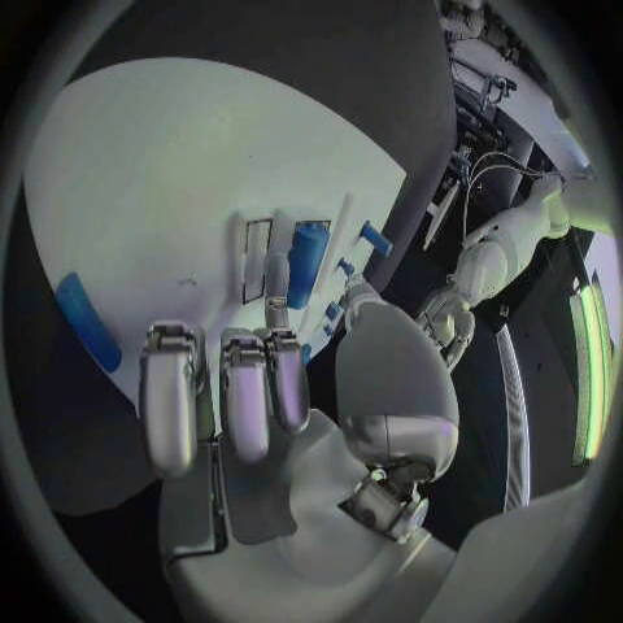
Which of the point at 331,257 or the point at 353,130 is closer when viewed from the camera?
the point at 353,130

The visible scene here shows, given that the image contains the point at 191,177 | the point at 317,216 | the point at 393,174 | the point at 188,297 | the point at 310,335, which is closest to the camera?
the point at 191,177

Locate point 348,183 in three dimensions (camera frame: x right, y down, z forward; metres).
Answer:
(0.040, -0.098, 0.148)

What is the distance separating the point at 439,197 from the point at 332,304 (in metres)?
1.525

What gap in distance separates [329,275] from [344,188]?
0.097 m

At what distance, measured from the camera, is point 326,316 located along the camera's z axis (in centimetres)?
30.6

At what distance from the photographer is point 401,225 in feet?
1.191

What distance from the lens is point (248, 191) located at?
0.091 metres

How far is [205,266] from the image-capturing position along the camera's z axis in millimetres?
98

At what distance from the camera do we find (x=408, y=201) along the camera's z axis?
1.007ft

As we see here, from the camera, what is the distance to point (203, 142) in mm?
58

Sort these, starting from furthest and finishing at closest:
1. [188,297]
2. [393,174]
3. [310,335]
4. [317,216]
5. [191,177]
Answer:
1. [310,335]
2. [393,174]
3. [317,216]
4. [188,297]
5. [191,177]

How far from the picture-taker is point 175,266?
8.3 centimetres

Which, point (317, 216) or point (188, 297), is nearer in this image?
point (188, 297)

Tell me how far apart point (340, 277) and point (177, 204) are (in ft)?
0.735

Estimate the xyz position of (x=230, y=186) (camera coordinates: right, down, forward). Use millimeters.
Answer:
(-42, -55, 82)

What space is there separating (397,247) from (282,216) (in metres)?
0.454

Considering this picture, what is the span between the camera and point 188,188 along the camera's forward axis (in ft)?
0.218

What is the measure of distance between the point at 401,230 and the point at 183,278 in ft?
1.506

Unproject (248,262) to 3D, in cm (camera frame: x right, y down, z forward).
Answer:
(-4.0, -2.6, 11.2)

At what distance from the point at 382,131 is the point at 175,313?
22.7cm

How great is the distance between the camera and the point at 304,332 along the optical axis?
0.928ft
